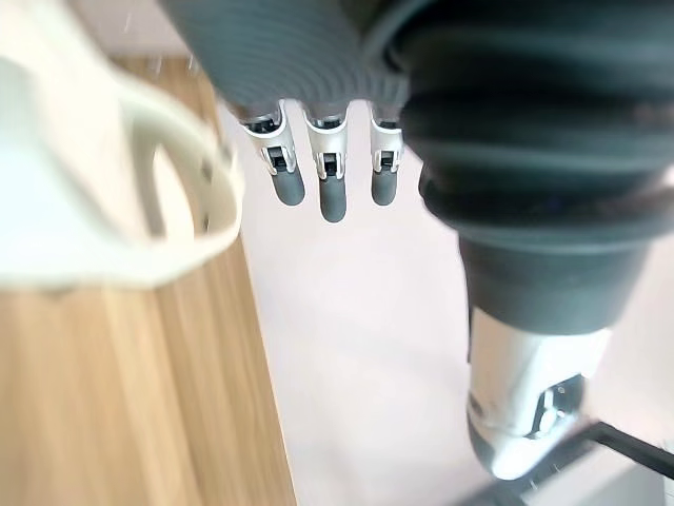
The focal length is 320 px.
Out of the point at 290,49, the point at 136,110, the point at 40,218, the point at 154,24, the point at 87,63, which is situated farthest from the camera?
the point at 154,24

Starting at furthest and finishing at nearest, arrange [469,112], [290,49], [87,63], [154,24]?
[154,24]
[87,63]
[290,49]
[469,112]

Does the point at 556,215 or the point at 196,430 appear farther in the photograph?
the point at 196,430

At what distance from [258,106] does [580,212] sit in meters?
0.076

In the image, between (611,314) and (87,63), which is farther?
(87,63)

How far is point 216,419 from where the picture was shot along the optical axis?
0.826ft

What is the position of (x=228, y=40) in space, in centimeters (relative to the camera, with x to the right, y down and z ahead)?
(-2.2, -4.2, 6.1)

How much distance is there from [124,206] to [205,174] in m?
0.075

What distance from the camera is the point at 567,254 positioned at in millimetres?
47

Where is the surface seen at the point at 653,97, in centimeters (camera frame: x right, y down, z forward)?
(3.7, -1.9, 3.8)

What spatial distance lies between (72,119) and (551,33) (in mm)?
179

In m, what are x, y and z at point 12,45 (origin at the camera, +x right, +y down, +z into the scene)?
(-0.127, -0.082, 0.118)

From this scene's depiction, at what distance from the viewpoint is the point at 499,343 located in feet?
0.203

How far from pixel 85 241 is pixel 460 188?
0.153m

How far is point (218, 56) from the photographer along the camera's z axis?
0.214ft

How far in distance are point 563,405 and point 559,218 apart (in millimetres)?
43

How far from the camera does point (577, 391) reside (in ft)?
0.204

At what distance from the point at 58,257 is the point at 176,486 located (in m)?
0.186

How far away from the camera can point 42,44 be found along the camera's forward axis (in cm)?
14.7

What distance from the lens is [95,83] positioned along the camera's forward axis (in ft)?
0.504

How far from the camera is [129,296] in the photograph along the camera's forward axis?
20.7 centimetres

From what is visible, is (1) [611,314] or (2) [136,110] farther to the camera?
(2) [136,110]

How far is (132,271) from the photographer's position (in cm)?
17.5
